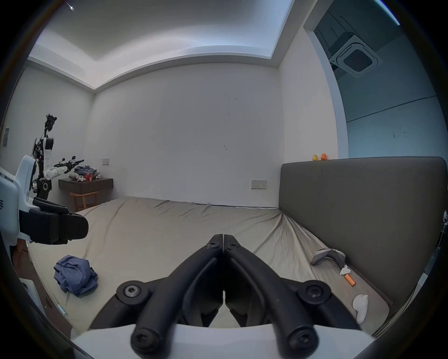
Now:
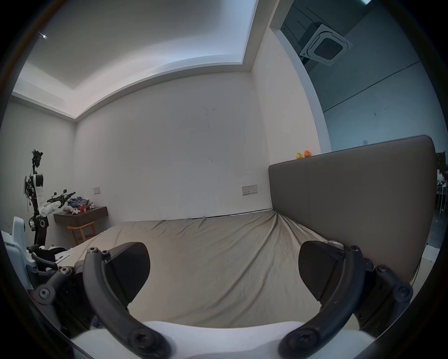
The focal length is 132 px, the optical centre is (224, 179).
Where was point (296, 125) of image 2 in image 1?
[317, 127]
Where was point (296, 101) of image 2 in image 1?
[320, 104]
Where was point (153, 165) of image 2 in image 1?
[166, 144]
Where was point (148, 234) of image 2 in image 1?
[150, 211]
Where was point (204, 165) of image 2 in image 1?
[217, 152]
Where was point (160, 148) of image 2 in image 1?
[176, 129]
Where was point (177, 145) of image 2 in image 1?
[194, 128]
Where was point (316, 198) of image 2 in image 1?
[325, 203]
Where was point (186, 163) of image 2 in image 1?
[200, 147]
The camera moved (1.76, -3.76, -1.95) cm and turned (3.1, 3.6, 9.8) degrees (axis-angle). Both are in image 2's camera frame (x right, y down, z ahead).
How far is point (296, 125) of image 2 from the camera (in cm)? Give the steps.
Same point in image 1: (317, 127)
Lens distortion: too large to triangulate
Depth: about 85.7 cm
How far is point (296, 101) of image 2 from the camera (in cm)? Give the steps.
Same point in image 1: (320, 104)
Lens distortion: too large to triangulate
Depth: about 77.5 cm
